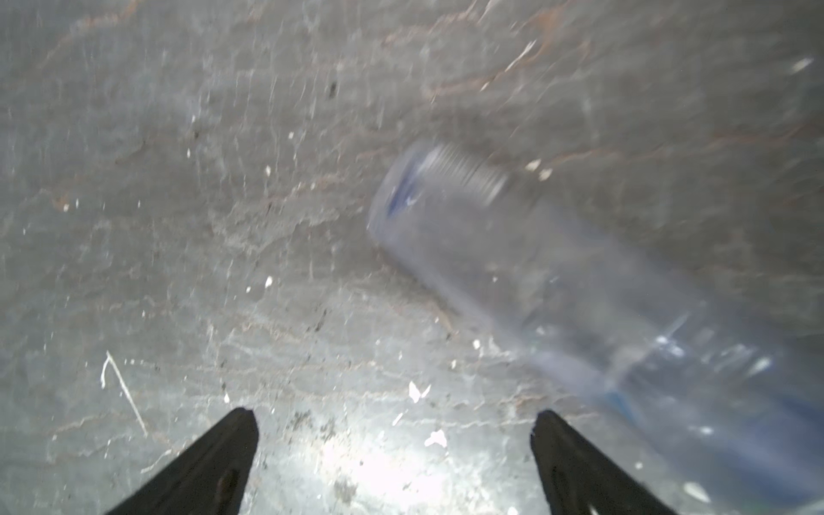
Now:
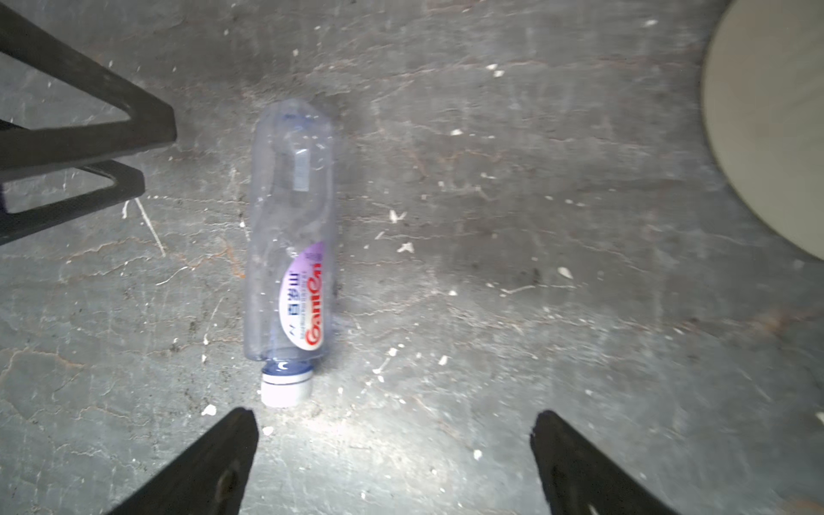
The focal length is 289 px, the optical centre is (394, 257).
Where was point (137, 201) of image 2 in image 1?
[114, 366]
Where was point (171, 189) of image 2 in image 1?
[147, 352]
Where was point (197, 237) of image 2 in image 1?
[178, 413]
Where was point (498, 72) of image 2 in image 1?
[545, 173]
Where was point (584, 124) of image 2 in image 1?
[699, 244]
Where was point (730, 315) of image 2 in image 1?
out of view
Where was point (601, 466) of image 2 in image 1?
on the gripper
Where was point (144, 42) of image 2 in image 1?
[107, 174]
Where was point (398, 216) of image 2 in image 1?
[420, 393]
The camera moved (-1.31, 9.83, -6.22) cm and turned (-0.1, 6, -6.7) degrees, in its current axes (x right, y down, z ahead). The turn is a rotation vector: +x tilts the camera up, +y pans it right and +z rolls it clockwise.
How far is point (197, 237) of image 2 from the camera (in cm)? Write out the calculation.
Same point in image 1: (178, 413)
Lens distortion: small, but non-square pixels can throw off triangulation
Depth by eye ~ 24.6 cm
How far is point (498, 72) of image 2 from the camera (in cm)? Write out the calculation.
Same point in image 1: (545, 173)
Lens distortion: small, but non-square pixels can throw off triangulation
Depth by eye ~ 21.8 cm
